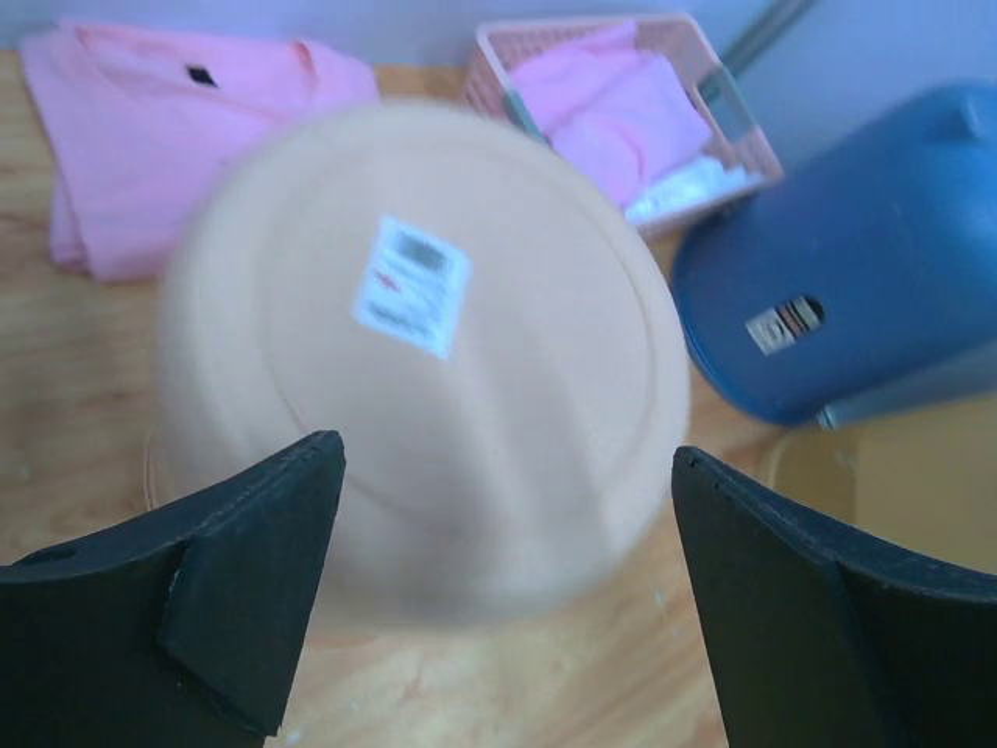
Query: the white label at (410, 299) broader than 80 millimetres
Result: No.
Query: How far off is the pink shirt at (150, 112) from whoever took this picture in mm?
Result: 419 millimetres.
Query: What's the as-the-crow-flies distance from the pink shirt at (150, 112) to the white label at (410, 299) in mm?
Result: 344 millimetres.
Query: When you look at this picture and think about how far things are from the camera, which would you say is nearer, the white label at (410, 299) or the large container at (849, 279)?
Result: The white label.
